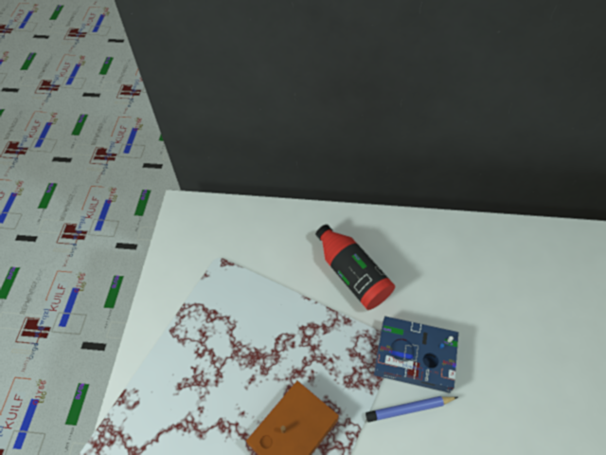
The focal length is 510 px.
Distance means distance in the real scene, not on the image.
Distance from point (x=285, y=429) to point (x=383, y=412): 15.1 cm
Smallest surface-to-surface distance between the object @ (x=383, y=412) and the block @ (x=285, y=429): 4.3 cm
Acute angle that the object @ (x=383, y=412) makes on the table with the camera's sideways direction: 12°
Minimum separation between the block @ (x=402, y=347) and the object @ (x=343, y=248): 2.8 cm
